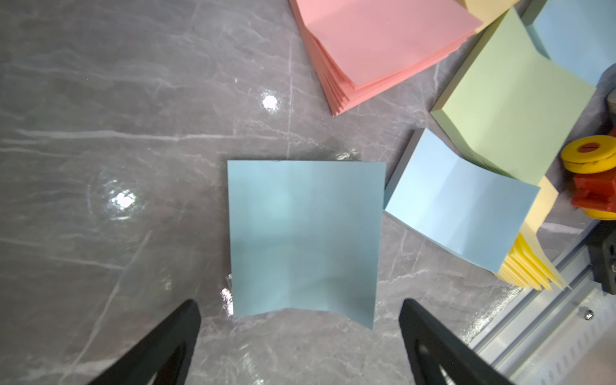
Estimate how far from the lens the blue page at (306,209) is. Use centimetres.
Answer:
11.3 centimetres or so.
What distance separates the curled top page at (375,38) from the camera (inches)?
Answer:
I'd estimate 4.0 inches.
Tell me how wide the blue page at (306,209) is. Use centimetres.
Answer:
My estimate is 7.5 centimetres.
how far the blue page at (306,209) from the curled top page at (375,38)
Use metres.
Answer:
Close to 0.084 metres.
